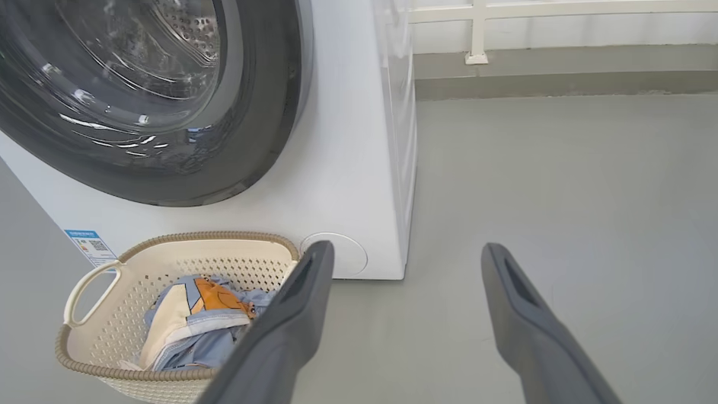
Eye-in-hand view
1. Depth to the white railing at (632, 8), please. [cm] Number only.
94.6
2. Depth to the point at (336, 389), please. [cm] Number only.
50.1
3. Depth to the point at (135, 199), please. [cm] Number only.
52.7
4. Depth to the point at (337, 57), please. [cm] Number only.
38.2
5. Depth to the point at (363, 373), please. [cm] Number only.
51.0
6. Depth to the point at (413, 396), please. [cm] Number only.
47.6
